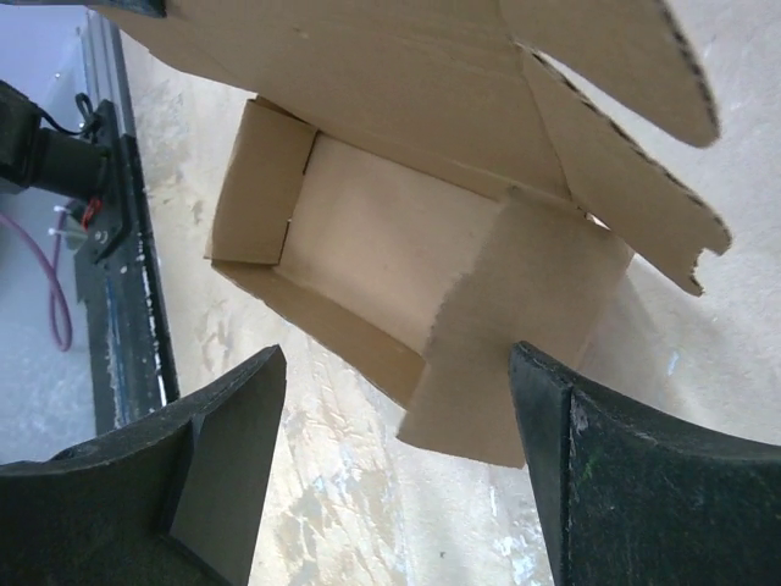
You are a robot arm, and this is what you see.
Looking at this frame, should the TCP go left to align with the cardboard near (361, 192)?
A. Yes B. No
A. Yes
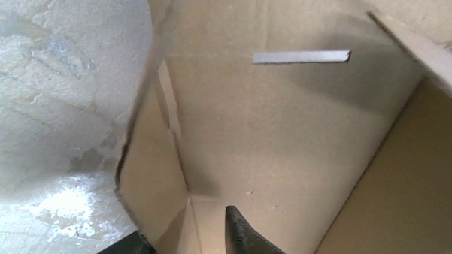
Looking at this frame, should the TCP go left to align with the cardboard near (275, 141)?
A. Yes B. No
B. No
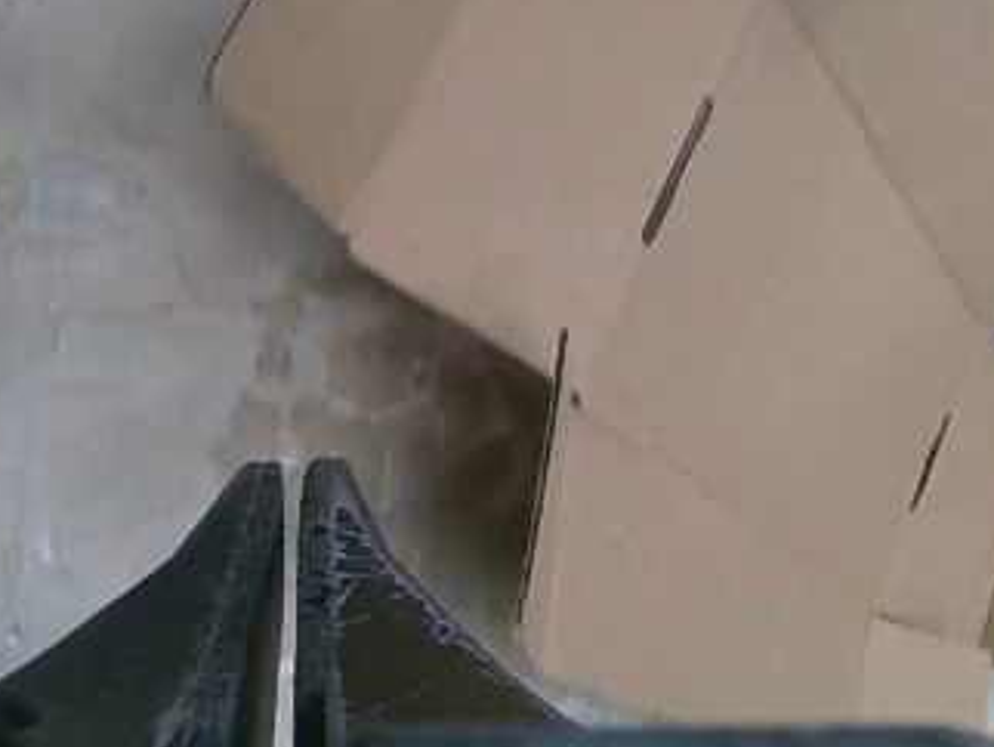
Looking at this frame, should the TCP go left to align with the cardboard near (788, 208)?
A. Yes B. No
B. No
